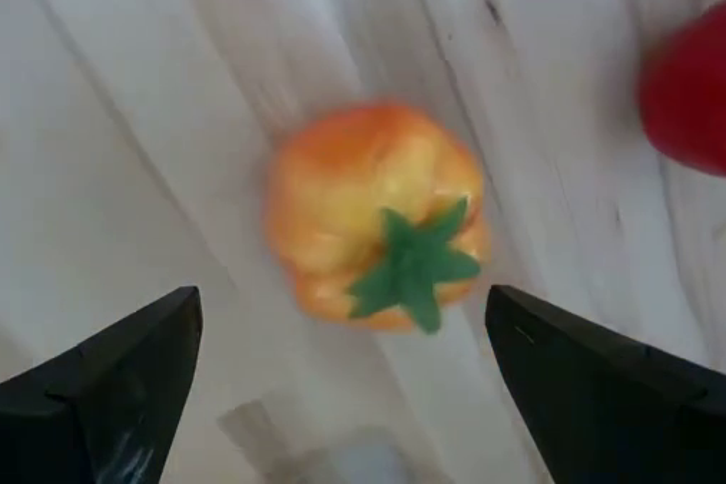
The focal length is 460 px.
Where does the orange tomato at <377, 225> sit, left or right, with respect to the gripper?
Right.
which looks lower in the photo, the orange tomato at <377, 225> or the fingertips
The fingertips.
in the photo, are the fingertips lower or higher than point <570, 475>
Higher.
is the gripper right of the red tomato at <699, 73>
No.
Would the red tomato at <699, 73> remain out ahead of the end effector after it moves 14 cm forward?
No.
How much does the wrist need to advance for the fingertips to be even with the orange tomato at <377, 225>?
Approx. 3.2 cm.
